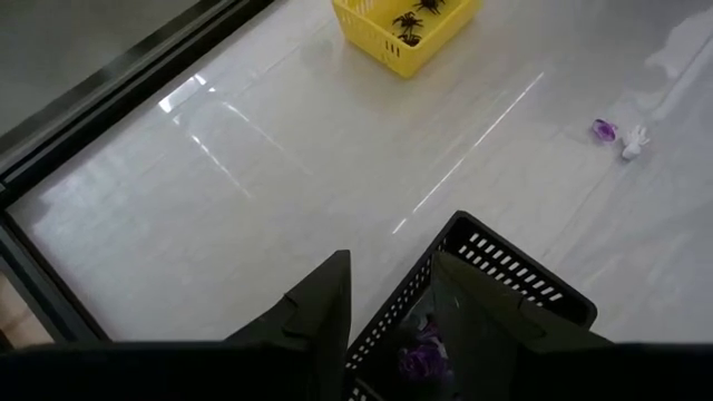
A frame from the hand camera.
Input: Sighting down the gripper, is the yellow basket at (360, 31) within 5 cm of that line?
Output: no
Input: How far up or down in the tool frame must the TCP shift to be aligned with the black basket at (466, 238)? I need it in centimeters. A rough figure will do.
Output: down 6 cm
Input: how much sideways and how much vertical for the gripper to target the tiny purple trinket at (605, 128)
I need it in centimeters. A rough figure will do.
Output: right 22 cm, up 1 cm
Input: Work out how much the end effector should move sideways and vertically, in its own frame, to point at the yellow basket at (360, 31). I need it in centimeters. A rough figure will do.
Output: left 1 cm, up 9 cm
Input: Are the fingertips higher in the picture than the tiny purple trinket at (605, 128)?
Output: no
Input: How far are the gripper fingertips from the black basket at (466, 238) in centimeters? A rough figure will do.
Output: about 18 cm
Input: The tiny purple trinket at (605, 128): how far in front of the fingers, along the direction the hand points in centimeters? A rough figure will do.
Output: about 25 cm
